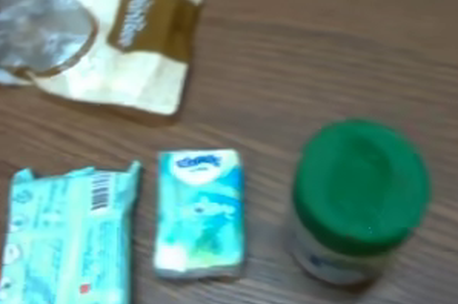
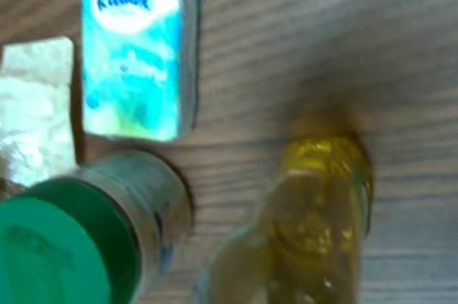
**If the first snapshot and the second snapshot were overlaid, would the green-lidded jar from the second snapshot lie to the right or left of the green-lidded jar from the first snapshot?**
Left.

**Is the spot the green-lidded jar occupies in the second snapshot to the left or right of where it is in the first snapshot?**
Left.

